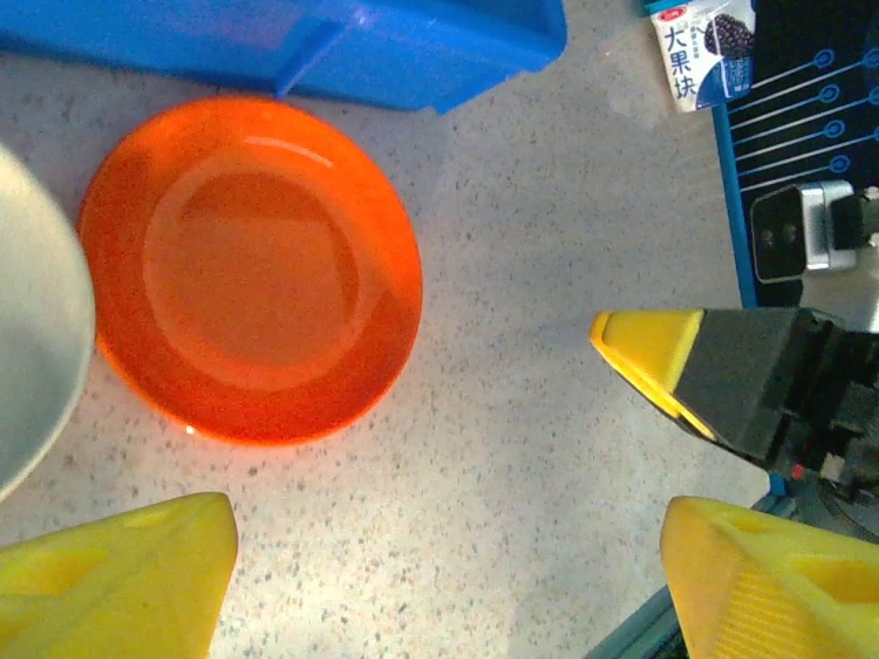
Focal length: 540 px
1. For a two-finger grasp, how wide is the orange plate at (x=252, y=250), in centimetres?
14.3 centimetres
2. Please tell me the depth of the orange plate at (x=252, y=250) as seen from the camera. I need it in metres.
0.238 metres
